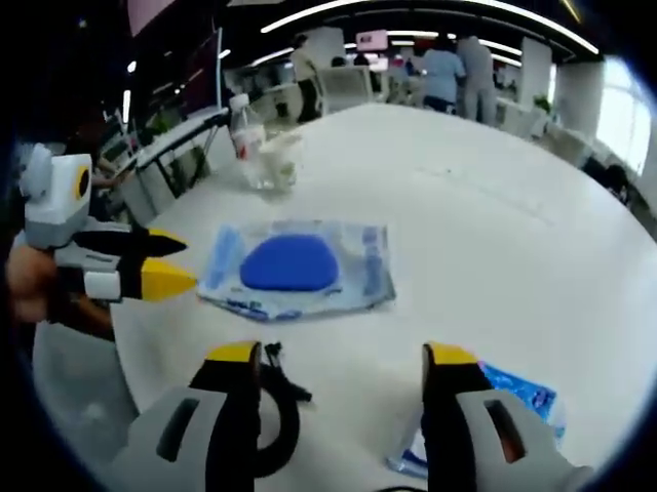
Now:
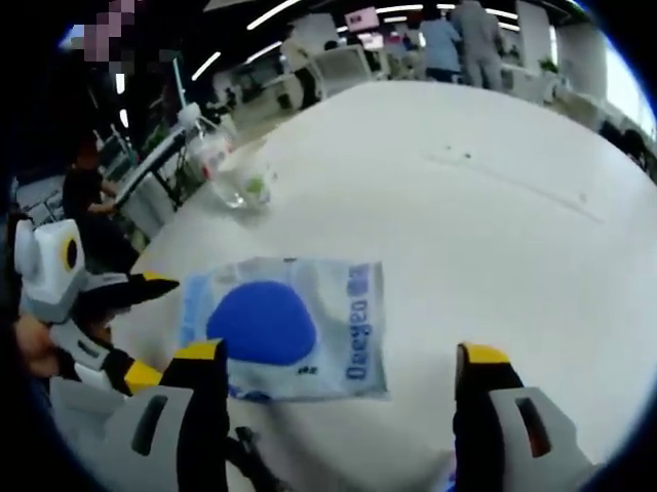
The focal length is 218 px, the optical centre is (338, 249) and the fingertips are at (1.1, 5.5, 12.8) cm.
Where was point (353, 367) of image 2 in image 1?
[369, 287]
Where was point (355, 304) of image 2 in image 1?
[369, 249]
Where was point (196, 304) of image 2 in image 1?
[227, 253]
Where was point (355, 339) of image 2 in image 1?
[370, 270]
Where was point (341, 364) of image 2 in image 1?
[359, 287]
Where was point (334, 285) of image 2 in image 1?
[352, 237]
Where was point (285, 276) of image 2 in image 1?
[312, 231]
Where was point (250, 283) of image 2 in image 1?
[282, 236]
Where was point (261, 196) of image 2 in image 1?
[289, 179]
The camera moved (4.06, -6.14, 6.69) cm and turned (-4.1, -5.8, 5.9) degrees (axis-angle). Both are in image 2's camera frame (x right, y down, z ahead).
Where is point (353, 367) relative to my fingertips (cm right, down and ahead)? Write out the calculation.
Match in image 1: (369, 287)
Lens distortion: too large to triangulate
Depth ≈ 12.9 cm
Right of the camera ≈ 1.0 cm
Down from the camera ≈ 7.8 cm
Offset = (right, down, depth) - fingertips = (1.0, 7.8, 12.9) - (1.1, 5.5, 12.8) = (-0.1, 2.3, 0.1) cm
Between the fingers? no
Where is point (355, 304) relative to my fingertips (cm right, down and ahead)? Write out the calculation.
Match in image 1: (369, 249)
Lens distortion: small
With the camera's turn undone = (369, 249) rotated by (4.1, 5.8, -5.9) degrees = (391, 229)
Parallax in y = 229 - 304 = -75 px
Pixels from centre = 229 - 249 = -20 px
Depth = (focal length × move down - pixels from centre × move ahead) / parallax = (218 × (-6.14) - (-20) × 6.69) / (-75) = (-1338.52 - (-133.8)) / (-75) = -1204.72 / (-75) = 16.1 cm
Right of the camera = (x - centre x) × depth / focal length = (355 - 338) × 16.1 / 218 = 1.3 cm
Down from the camera = (y - centre y) × depth / focal length = (304 - 249) × 16.1 / 218 = 4.1 cm
Offset = (right, down, depth) - fingertips = (1.3, 4.1, 16.1) - (1.1, 5.5, 12.8) = (0.2, -1.4, 3.3) cm
Between the fingers? no
